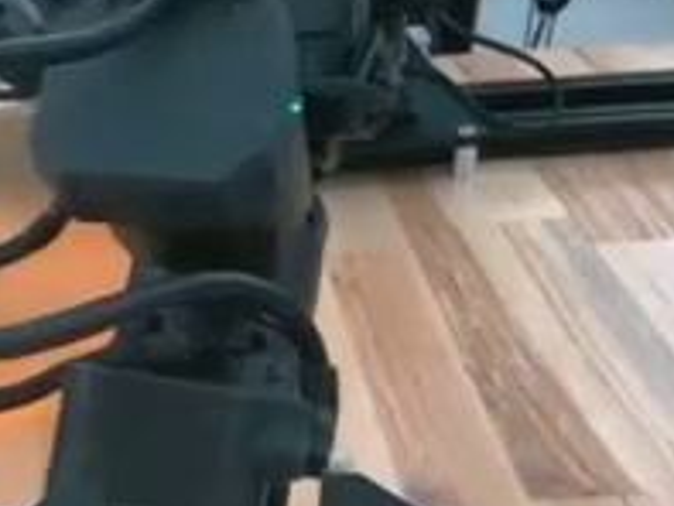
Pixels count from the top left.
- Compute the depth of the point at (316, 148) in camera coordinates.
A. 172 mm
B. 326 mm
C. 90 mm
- B.
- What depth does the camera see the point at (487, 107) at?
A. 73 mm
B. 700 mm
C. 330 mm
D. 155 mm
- B.
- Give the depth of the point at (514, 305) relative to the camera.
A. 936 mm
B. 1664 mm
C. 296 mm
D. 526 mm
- D.
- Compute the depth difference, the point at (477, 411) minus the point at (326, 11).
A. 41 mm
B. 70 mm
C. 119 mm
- C.
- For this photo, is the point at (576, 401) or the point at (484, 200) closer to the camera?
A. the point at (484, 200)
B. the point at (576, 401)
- B.
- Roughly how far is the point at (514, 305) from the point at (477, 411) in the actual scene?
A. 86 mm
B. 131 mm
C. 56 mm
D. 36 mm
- A.
